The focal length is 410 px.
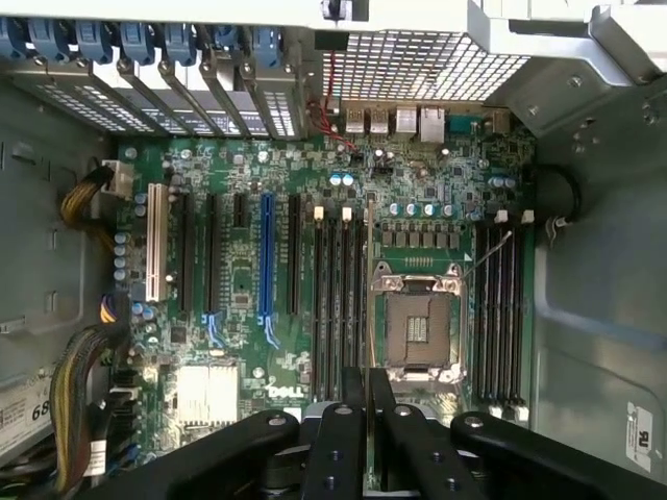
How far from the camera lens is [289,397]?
0.31 meters

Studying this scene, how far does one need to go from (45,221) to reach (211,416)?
0.576ft

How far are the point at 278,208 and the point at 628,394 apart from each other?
0.811 feet

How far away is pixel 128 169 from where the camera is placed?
300 millimetres

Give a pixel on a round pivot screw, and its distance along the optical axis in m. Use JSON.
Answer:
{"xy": [277, 421], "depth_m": 0.101}

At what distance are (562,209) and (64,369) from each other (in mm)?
330

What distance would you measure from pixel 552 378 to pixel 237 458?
0.27m

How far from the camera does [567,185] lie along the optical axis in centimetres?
27.6

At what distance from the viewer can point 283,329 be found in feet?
1.03

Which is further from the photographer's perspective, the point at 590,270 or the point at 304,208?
the point at 304,208

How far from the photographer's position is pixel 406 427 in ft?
0.32

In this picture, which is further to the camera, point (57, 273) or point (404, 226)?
point (404, 226)

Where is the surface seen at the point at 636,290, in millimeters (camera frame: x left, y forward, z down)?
(-161, 216, 19)

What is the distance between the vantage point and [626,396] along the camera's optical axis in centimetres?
22.0

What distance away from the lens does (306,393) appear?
1.027 feet

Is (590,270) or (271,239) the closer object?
(590,270)

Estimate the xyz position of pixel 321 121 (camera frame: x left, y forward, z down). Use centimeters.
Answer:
(0.8, 29.9, -9.7)

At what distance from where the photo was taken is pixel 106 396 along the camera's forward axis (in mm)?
304
